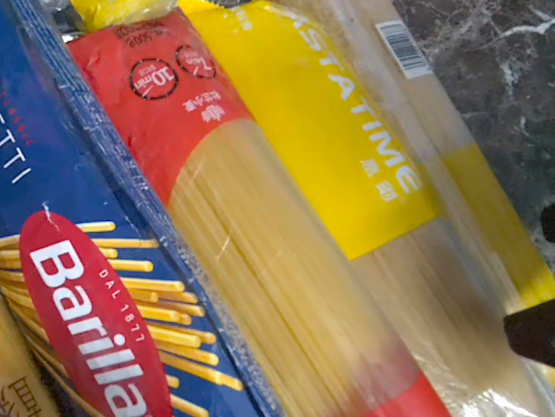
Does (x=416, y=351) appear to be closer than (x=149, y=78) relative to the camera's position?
No

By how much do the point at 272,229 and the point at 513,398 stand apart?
0.13 m

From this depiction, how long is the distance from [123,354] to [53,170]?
0.06m

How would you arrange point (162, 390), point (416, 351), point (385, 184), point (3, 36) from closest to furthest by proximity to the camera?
point (162, 390)
point (3, 36)
point (416, 351)
point (385, 184)

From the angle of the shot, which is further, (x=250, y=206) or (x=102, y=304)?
(x=250, y=206)

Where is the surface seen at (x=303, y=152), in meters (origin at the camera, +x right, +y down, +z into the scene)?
(0.009, -0.025, 0.268)

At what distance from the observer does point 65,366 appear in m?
0.16

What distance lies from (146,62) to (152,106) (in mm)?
22

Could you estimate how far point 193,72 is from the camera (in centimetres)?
22.5

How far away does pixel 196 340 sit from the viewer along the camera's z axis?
0.531 ft

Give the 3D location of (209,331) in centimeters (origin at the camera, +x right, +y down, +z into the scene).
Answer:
(-2.2, 3.7, 16.5)

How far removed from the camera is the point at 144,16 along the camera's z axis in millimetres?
255

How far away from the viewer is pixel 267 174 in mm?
224

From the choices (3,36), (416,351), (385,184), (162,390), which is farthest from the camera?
(385,184)

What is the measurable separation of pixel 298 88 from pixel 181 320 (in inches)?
6.05

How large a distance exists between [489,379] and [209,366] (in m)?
0.15

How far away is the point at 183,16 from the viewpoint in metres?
0.26

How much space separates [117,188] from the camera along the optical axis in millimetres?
170

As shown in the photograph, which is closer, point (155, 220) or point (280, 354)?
point (155, 220)

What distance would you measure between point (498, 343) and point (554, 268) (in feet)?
0.46

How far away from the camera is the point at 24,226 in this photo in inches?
6.33

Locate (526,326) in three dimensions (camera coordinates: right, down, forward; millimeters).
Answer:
(88, 43, 236)

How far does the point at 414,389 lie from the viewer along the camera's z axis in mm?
199
